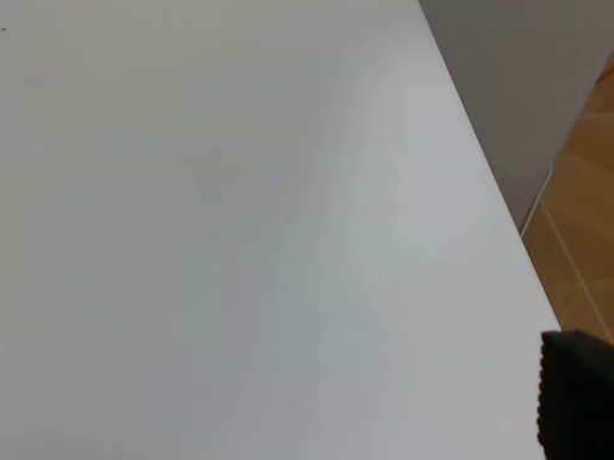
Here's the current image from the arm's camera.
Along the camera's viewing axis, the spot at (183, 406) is 13.2 inches out.
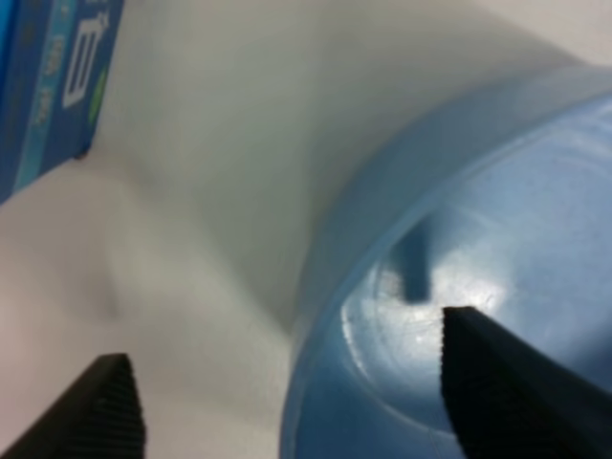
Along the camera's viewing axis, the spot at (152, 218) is 5.2 inches out.
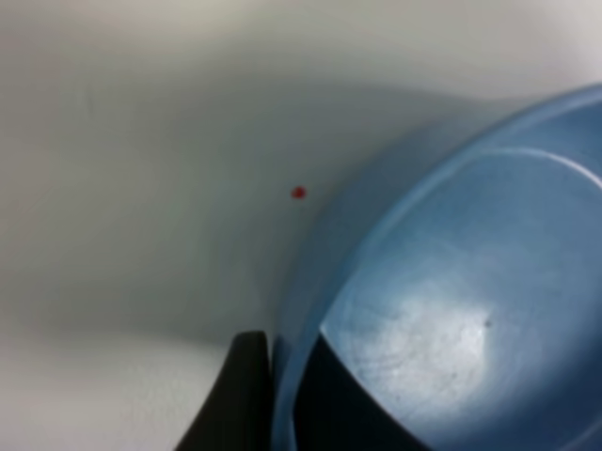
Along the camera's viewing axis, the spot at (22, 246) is 4.6 inches out.
